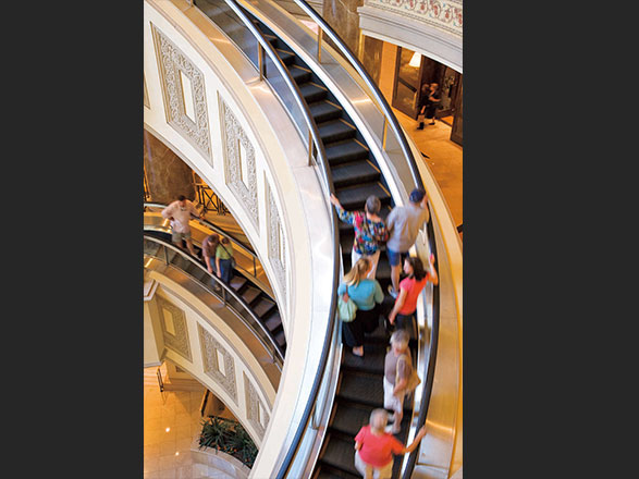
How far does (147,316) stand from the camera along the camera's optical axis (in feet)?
44.0

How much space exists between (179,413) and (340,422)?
13.3 meters

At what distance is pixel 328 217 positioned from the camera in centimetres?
595

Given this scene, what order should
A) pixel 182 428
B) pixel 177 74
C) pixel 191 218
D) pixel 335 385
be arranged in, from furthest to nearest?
pixel 182 428 > pixel 191 218 > pixel 177 74 > pixel 335 385

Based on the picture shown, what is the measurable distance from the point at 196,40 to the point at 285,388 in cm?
471

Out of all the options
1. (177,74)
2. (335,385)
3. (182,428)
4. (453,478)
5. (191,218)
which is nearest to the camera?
(453,478)

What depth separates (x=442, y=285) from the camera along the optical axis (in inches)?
207

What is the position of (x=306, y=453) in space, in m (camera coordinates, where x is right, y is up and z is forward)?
(-0.10, -1.60, 4.57)

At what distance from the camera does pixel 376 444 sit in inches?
156

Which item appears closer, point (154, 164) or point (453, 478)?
point (453, 478)

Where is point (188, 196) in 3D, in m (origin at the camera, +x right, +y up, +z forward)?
(-3.25, 1.07, 15.09)

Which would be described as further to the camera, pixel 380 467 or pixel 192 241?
pixel 192 241

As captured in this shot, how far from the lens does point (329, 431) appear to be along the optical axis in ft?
15.5

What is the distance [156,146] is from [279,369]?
6281 millimetres

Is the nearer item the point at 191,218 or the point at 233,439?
the point at 191,218

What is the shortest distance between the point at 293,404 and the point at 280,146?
2913 mm

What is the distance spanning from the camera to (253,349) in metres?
11.3

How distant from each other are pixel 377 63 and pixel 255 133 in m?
5.18

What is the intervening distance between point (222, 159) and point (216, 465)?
9.33m

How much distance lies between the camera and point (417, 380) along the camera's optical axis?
4.37 metres

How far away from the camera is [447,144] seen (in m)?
12.5

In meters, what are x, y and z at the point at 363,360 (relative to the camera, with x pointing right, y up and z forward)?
(0.36, -1.01, 5.08)

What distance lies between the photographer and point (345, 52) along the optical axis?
19.4 ft
